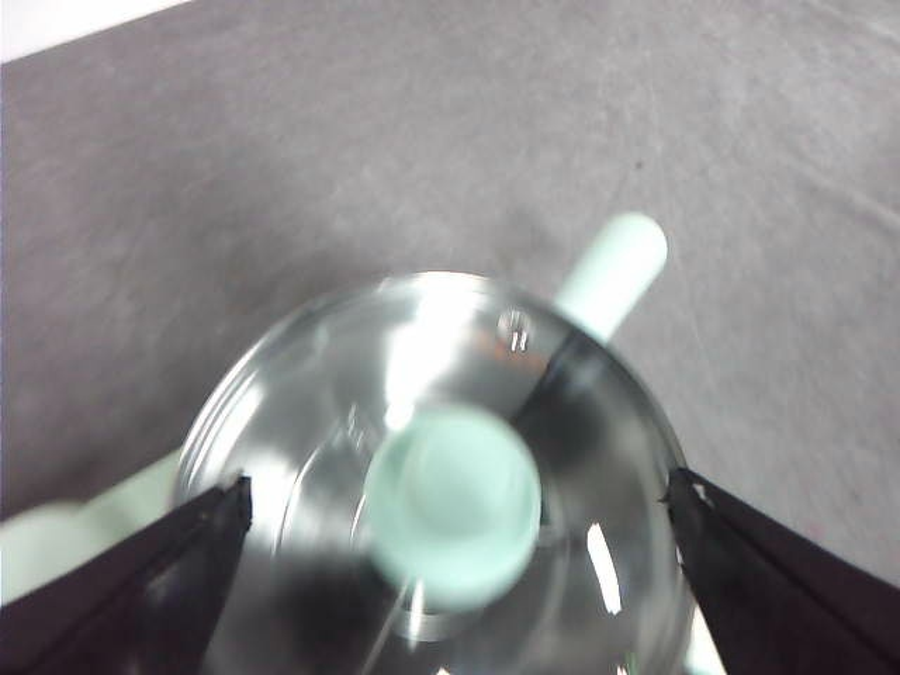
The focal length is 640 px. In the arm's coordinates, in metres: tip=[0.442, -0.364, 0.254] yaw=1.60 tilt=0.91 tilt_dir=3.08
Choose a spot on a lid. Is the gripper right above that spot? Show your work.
Lid: pixel (345, 393)
Going straight down, the gripper lands at: (445, 549)
Gap right in the image ≈ -0.032 m
Gap up in the image ≈ 0.062 m
Image right, in the arm's axes = (cos(yaw), sin(yaw)) = (cos(1.60), sin(1.60)) = (-0.029, 1.000)
Image up, in the arm's axes = (-sin(yaw), cos(yaw)) = (-1.000, -0.029)
Move = gap right * image right + gap up * image up = -0.032 * (-0.029, 1.000) + 0.062 * (-1.000, -0.029) = (-0.061, -0.034) m
Target = tip + move = (0.442, -0.364) + (-0.061, -0.034) = (0.381, -0.398) m
Length of the move = sqrt((-0.061)^2 + (-0.034)^2) = 0.070 m
Lined up (within 0.02 m)? 0.070 >= 0.02, so no
